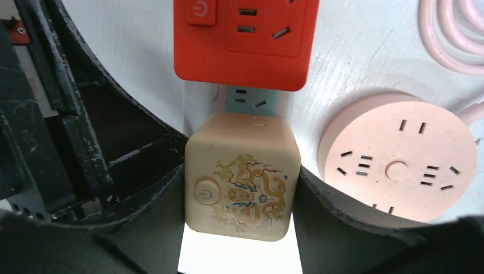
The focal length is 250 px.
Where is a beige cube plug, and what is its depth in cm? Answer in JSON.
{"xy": [242, 157], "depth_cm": 11.9}
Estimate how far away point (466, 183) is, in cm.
16.8
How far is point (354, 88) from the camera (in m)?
0.183
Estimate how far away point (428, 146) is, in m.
0.163
